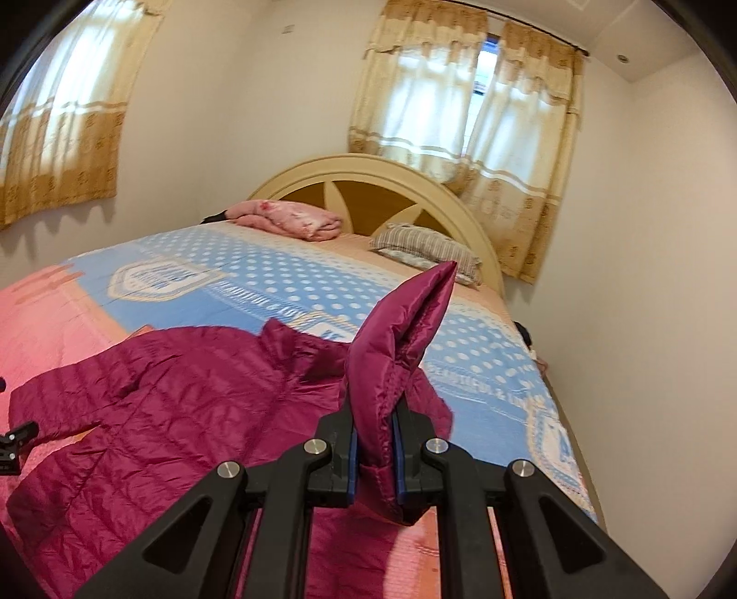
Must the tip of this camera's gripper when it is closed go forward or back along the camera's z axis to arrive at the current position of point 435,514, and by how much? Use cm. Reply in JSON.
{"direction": "forward", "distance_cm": 17.3}

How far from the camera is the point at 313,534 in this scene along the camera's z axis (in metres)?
0.224

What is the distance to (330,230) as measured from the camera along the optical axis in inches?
60.94

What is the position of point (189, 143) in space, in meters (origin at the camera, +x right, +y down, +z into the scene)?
(-1.431, -1.356, 1.559)

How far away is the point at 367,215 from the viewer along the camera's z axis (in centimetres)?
174.8

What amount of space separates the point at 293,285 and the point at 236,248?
15.55 inches

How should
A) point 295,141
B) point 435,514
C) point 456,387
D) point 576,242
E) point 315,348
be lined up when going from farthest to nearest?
point 295,141 → point 576,242 → point 456,387 → point 315,348 → point 435,514

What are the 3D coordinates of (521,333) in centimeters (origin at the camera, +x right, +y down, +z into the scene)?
(94.9, 10.9, 161.5)

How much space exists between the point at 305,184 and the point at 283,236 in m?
0.660

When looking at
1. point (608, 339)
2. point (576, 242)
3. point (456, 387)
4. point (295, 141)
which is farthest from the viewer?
point (295, 141)

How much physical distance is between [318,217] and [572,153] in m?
1.724

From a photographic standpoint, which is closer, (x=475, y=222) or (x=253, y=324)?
(x=253, y=324)

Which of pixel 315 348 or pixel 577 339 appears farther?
pixel 577 339

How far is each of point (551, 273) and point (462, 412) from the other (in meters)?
1.599

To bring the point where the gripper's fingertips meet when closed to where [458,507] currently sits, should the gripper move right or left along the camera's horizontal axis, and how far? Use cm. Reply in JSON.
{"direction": "right", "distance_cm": 1.7}

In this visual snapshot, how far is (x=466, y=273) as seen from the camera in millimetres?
1415

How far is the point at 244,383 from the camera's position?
39.6 cm

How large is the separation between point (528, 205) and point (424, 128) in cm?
82.2

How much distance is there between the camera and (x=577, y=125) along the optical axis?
1.191 m

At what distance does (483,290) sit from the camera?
5.036 feet

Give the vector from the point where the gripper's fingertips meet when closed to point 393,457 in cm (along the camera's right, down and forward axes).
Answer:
(0.5, 0.5, -5.3)

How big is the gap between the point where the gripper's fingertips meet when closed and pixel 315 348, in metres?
0.364

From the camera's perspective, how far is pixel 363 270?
1162 millimetres

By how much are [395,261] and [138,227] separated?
6.043 ft

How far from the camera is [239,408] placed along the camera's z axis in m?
0.353

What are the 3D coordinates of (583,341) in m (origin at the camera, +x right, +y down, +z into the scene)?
(1.399, 0.165, 1.479)
